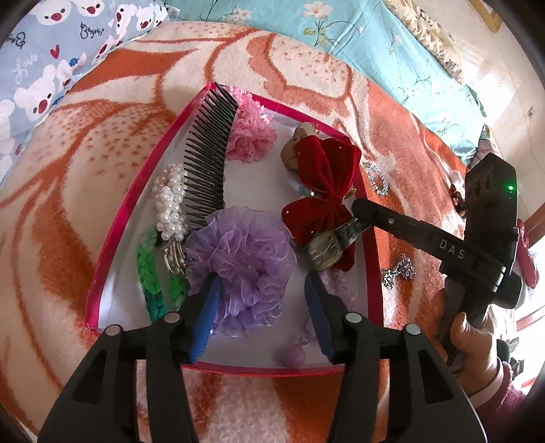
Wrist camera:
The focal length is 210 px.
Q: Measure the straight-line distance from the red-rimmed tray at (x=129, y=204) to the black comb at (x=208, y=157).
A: 72mm
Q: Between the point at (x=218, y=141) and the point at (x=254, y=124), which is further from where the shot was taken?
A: the point at (x=254, y=124)
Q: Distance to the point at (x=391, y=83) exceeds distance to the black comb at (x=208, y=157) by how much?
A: 251mm
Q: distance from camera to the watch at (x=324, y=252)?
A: 163mm
